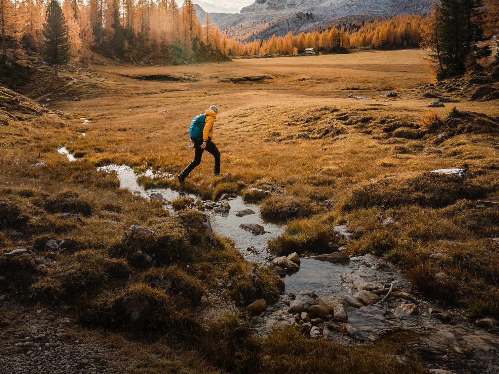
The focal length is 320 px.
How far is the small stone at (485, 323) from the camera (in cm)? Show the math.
Edge pixels: (475, 320), (495, 324)
Actual span ≈ 35.9 cm
Span in the image = √((495 − 475)² + (324 − 320)²) = 20 px
Depth = focal length × actual span ÷ span in the image = 320 × 35.9 ÷ 20 = 574.4 cm
